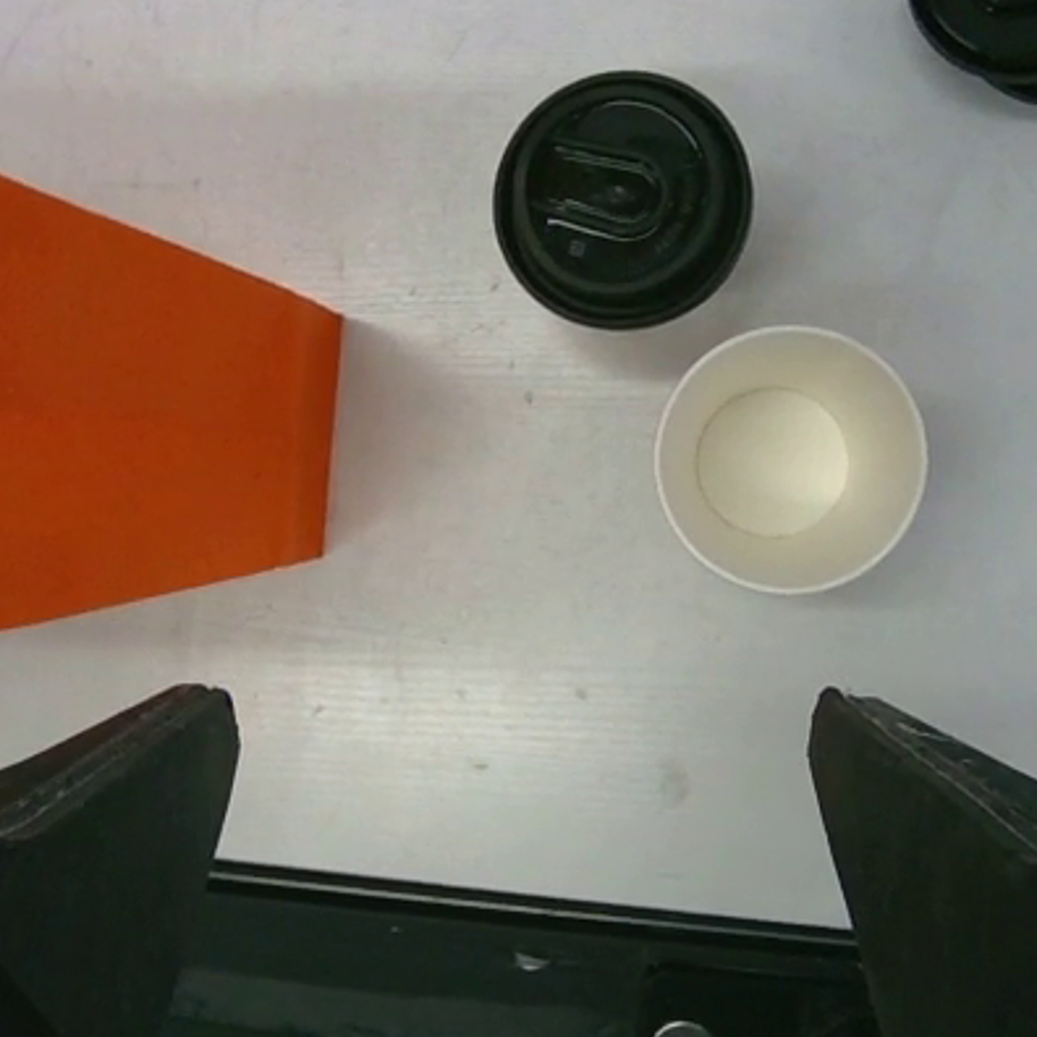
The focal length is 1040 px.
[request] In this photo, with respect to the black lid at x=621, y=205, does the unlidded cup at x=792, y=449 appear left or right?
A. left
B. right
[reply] B
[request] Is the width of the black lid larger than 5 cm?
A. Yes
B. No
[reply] A
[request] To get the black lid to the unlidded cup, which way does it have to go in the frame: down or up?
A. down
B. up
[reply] A
